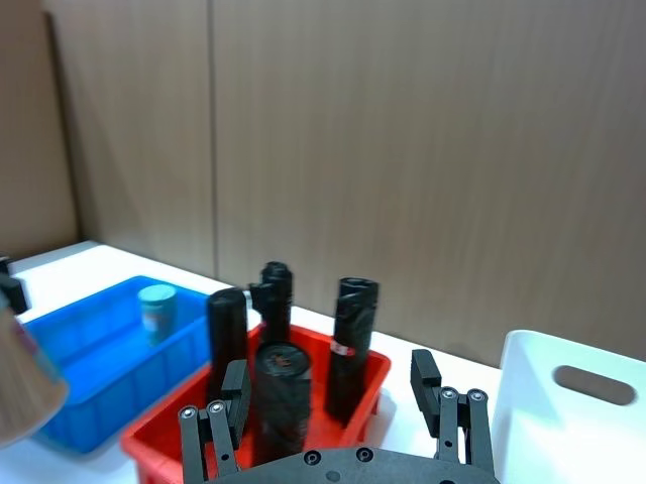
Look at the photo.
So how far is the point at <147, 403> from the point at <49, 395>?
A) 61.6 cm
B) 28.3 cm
B
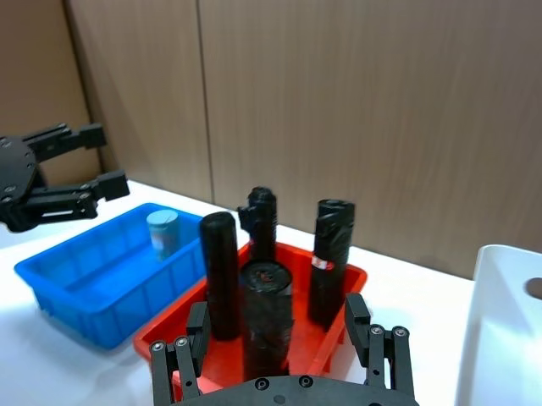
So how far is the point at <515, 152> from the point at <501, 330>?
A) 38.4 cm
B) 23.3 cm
B
